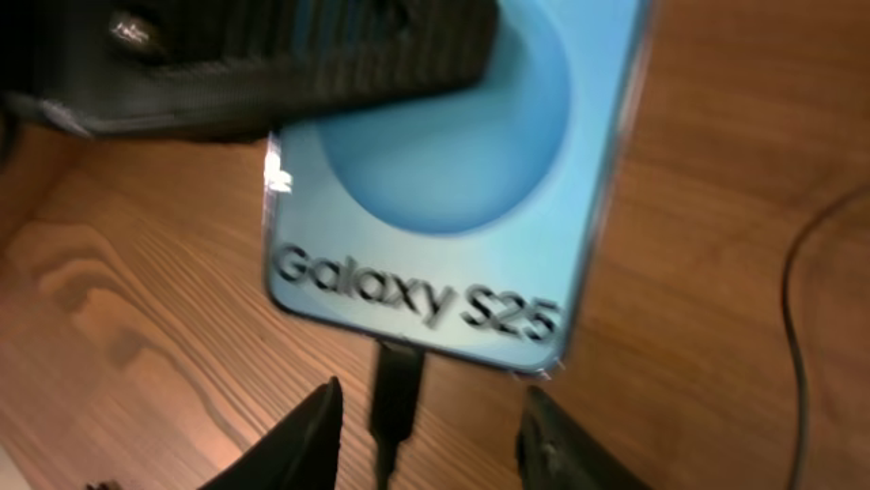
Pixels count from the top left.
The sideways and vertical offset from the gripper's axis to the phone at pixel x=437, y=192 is 0.001 m to the right and 0.044 m up.
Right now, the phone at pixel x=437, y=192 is 0.046 m from the gripper tips.
